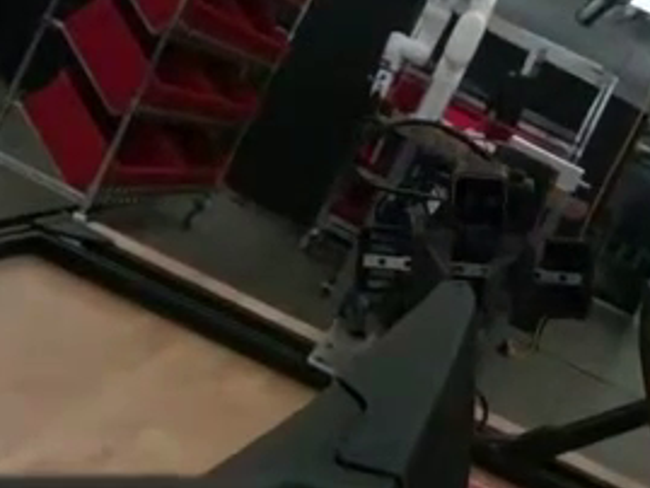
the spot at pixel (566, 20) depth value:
4.2 m
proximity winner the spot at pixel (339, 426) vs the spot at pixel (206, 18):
the spot at pixel (339, 426)
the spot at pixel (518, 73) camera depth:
3.8 m
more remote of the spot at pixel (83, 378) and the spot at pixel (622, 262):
the spot at pixel (622, 262)
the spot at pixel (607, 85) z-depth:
3.8 m
